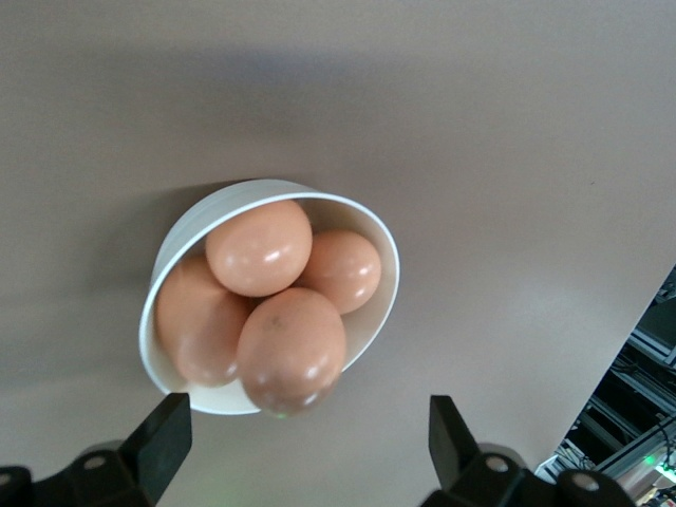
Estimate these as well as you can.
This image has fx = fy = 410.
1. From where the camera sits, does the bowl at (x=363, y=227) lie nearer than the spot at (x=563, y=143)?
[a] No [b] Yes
b
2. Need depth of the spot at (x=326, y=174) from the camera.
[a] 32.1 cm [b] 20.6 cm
b
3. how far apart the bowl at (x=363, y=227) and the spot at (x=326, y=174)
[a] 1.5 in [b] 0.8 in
a
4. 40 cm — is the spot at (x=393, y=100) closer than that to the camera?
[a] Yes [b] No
a
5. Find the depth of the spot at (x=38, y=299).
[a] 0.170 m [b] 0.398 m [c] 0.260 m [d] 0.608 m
a
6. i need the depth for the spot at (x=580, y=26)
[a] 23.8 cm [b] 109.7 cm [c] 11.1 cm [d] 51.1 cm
a
